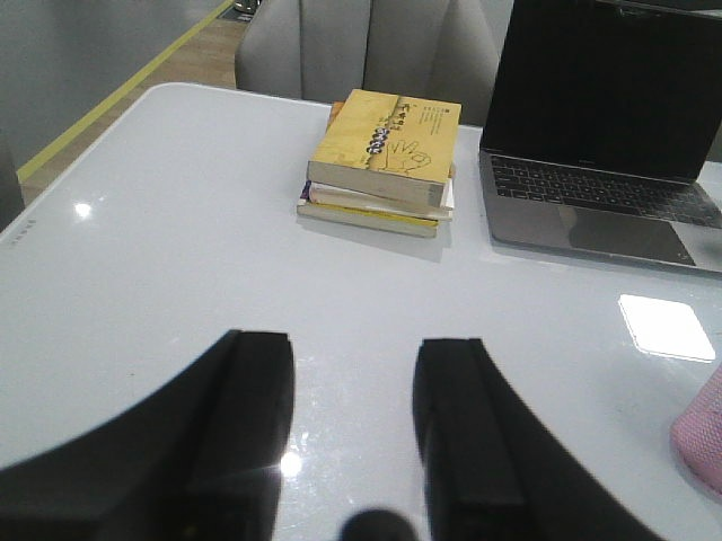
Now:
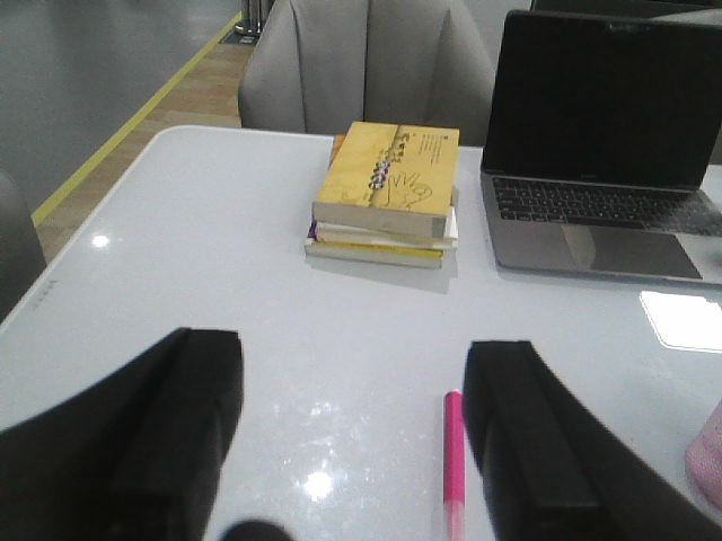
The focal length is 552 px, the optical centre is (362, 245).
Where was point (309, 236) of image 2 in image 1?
[302, 196]
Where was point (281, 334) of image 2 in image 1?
[268, 289]
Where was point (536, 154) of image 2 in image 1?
[536, 136]
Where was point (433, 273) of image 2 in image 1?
[427, 242]
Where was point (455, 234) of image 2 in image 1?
[451, 205]
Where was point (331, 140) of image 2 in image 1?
[328, 108]
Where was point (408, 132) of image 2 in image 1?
[409, 103]
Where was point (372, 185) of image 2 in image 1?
[370, 149]
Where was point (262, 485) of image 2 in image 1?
hidden
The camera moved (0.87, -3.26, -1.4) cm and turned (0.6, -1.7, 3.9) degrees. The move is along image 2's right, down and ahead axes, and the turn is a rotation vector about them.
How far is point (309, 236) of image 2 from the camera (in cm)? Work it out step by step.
In image 1: (302, 196)
Lens distortion: small
With the camera's turn undone = (302, 196) rotated by (-0.6, 1.7, -3.9) degrees = (316, 206)
Disparity in y = 206 - 236 = -30 px
Pixels from centre = 206 - 245 = -39 px
Depth = (focal length * move down - pixels from centre * move ahead) / disparity = (552 * (-3.26) - (-39) * (-1.4)) / (-30) = (-1799.52 - 54.6) / (-30) = -1854.12 / (-30) = 61.8 cm
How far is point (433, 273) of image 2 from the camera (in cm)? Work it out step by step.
In image 1: (427, 242)
Lens distortion: small
With the camera's turn undone = (427, 242) rotated by (-0.6, 1.7, -3.9) degrees = (443, 243)
Disparity in y = 243 - 273 = -30 px
Pixels from centre = 243 - 245 = -2 px
Depth = (focal length * move down - pixels from centre * move ahead) / disparity = (552 * (-3.26) - (-2) * (-1.4)) / (-30) = (-1799.52 - 2.8) / (-30) = -1802.32 / (-30) = 60.1 cm
